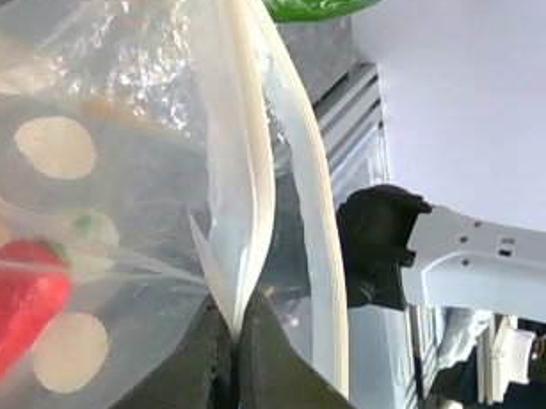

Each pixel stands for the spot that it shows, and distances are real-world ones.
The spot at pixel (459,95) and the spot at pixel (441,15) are 94 mm apart.
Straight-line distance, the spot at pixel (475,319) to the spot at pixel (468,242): 785 mm.
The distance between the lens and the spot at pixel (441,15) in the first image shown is 741 mm.
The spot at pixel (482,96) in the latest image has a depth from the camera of 772 mm.
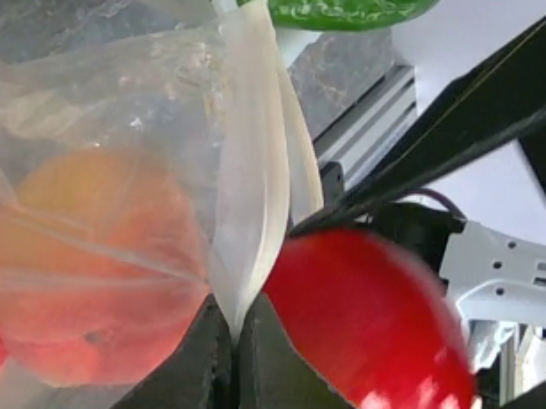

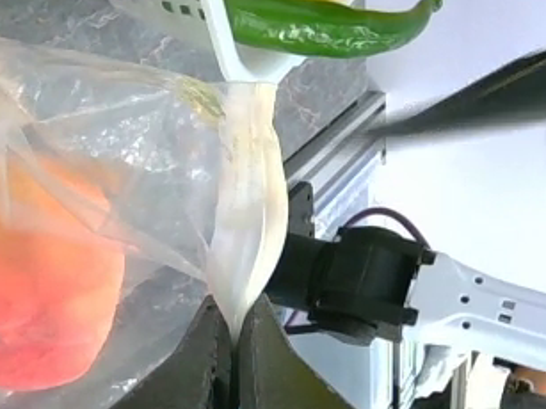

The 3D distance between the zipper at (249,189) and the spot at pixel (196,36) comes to 235 mm.
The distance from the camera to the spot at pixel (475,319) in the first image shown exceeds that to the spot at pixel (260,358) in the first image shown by 1121 mm.
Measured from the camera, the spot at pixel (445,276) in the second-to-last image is 494 mm away.
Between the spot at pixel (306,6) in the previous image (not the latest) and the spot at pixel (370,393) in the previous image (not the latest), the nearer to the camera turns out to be the spot at pixel (370,393) in the previous image (not the latest).
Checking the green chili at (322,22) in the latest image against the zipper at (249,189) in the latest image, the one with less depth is the zipper.
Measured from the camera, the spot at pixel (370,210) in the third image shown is 814 mm away.
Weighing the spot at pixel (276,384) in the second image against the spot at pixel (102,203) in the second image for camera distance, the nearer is the spot at pixel (276,384) in the second image.
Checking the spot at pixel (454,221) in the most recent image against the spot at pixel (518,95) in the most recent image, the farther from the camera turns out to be the spot at pixel (454,221) in the most recent image.
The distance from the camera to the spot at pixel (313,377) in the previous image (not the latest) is 100 mm.
